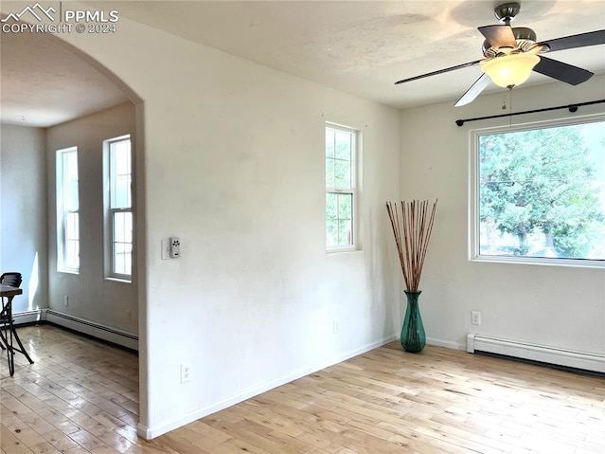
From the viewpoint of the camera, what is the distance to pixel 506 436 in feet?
8.77

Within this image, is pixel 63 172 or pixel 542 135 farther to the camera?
pixel 63 172

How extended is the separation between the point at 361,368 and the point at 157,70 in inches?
113

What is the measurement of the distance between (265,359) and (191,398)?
0.67 metres

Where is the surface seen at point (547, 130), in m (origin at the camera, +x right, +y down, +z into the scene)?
(2.17, -0.86, 3.97)

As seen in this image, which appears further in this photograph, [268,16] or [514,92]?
[514,92]

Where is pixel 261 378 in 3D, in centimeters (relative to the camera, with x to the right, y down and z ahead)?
(-31, 114, 338)

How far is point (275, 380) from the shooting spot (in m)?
3.48

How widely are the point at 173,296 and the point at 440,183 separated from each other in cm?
296

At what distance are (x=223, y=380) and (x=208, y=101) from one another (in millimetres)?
1904

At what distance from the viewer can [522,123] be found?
4060 millimetres

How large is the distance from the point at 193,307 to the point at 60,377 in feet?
5.72

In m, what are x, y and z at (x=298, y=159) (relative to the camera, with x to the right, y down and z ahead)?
(-0.03, -0.55, 3.68)

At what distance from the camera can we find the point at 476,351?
4.30 metres

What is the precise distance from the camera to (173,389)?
2.81 meters

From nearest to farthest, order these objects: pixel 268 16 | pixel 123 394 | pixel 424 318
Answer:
pixel 268 16, pixel 123 394, pixel 424 318

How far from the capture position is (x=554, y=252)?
3.97m

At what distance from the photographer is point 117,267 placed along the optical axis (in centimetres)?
488

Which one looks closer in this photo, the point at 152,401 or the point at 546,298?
the point at 152,401

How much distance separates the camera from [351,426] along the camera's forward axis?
2.82 meters

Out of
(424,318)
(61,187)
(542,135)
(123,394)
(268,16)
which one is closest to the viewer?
(268,16)

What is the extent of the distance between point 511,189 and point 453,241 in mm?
729

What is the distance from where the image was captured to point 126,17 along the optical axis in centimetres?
251
